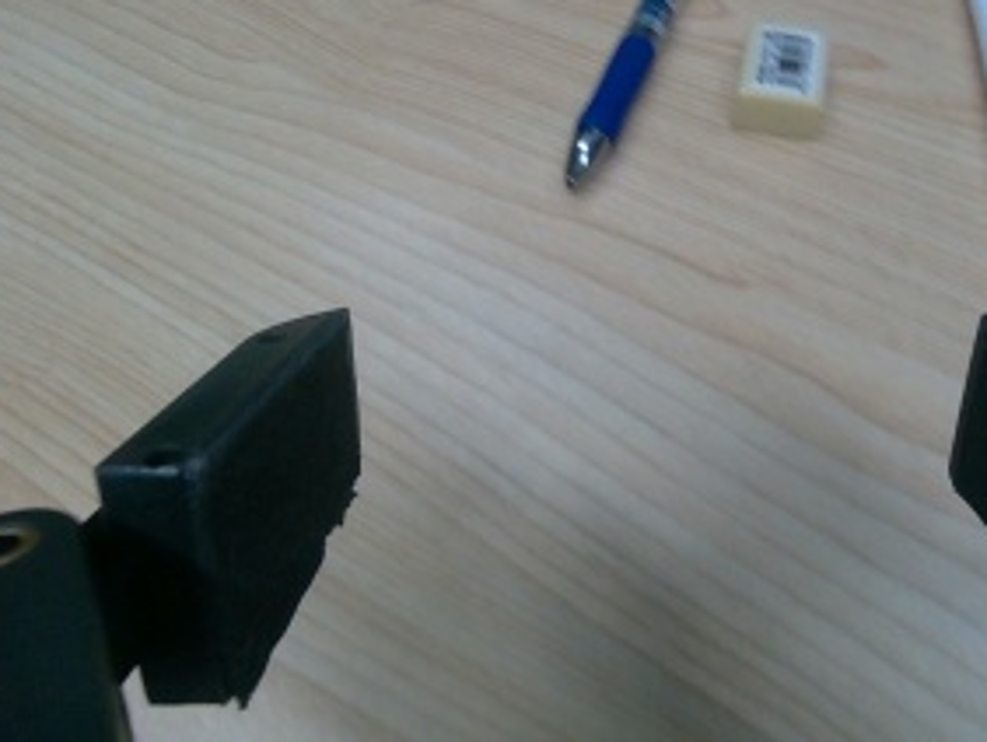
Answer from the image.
Query: Which would be the incorrect pick if the instruction was 'take the one on the right in this view', the eraser at (x=778, y=106) or the blue ballpoint pen at (x=603, y=127)?
A: the eraser
B: the blue ballpoint pen
Result: B
Query: If the eraser at (x=778, y=106) is pushed straight away from the blue ballpoint pen at (x=603, y=127), which way does the eraser at (x=778, y=106) slide in the image, right or left?
A: right
B: left
Result: A
